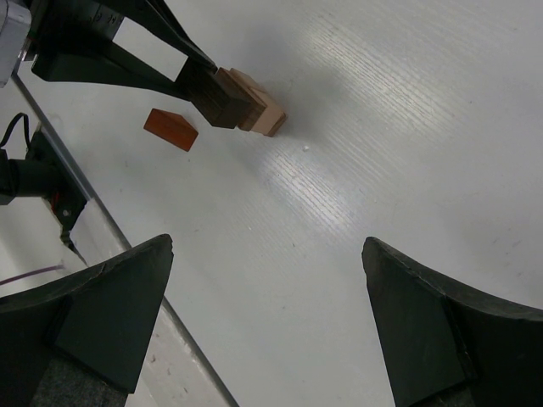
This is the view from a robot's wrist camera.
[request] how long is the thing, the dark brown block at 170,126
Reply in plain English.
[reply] Roughly 5.8 centimeters at its longest.
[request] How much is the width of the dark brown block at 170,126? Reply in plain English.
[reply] Looks like 3.5 centimeters.
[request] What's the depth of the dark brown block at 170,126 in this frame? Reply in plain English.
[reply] Looks like 39.6 centimeters.
